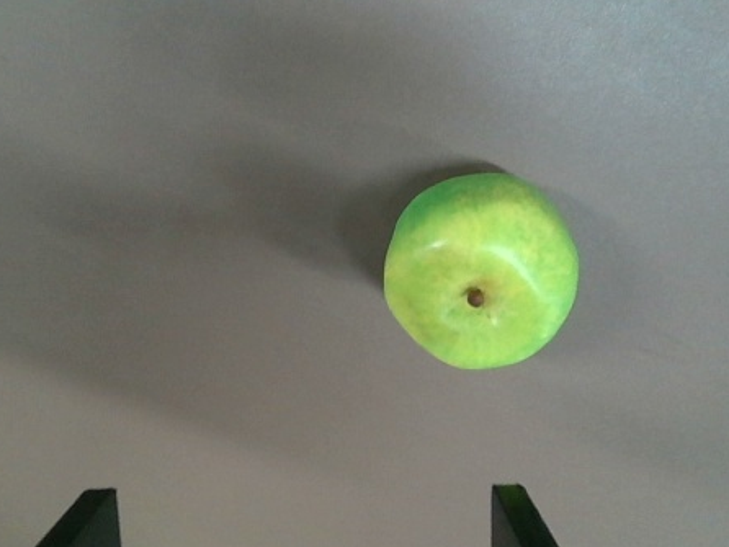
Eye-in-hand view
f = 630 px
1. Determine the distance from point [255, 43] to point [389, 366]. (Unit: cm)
17.3 centimetres
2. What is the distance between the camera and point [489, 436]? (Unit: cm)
34.1 centimetres
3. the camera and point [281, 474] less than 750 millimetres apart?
yes
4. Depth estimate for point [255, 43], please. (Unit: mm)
282 millimetres
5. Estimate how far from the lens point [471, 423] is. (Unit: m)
0.339 metres
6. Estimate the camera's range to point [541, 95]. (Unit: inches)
10.8 inches
